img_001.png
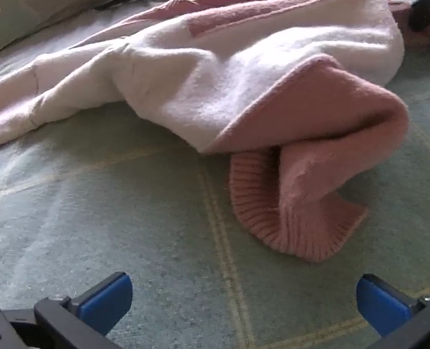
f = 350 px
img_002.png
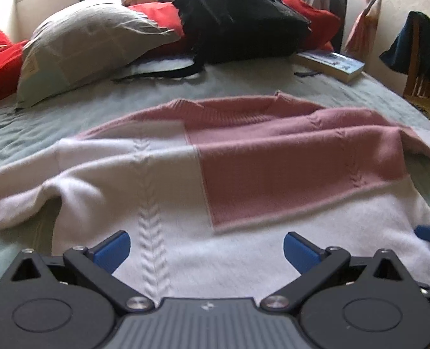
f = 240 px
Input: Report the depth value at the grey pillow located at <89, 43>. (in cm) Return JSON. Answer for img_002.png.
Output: {"answer_cm": 45.2}
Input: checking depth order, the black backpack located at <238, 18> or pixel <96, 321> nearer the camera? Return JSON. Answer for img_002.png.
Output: {"answer": "pixel <96, 321>"}
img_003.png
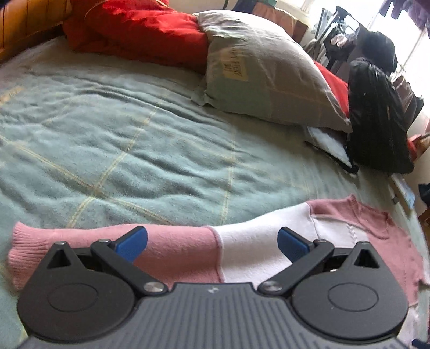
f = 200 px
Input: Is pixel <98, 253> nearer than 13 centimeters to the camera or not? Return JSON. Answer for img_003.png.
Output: {"answer": true}
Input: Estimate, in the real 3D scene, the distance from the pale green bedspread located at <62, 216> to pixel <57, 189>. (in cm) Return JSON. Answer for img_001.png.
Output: {"answer_cm": 2.9}
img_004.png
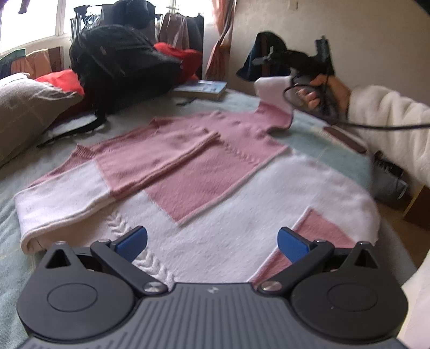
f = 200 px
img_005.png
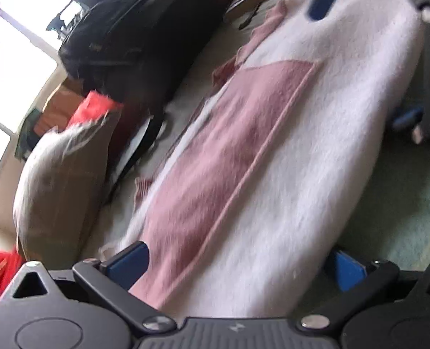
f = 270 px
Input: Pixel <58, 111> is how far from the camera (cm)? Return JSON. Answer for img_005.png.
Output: {"answer_cm": 148.1}
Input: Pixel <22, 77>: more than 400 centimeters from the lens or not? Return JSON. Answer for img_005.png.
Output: {"answer": false}
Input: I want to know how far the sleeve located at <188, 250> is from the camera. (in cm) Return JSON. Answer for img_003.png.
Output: {"answer_cm": 18.2}
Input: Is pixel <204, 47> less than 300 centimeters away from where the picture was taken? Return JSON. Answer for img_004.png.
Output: {"answer": true}
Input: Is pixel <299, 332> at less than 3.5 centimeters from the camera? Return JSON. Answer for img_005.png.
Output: {"answer": false}
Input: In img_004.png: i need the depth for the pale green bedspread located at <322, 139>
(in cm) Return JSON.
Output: {"answer_cm": 49.0}
